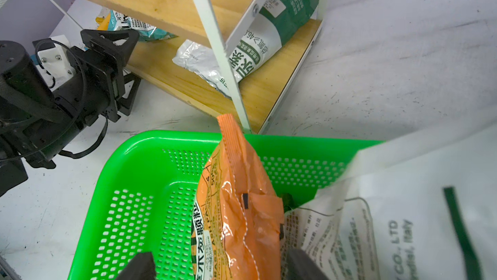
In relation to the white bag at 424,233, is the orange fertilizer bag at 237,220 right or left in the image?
left
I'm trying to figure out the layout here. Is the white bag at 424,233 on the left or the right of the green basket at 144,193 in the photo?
right
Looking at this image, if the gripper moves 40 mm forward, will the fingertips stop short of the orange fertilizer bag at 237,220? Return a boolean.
true
